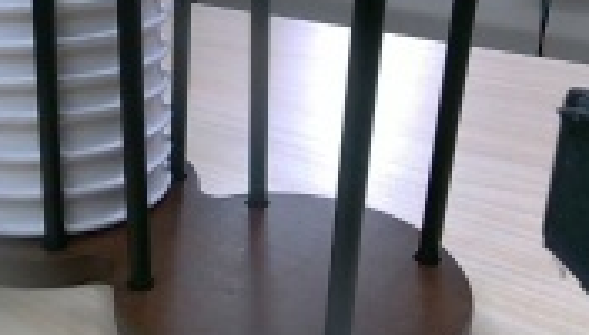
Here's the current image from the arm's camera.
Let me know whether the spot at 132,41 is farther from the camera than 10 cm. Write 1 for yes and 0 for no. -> 1
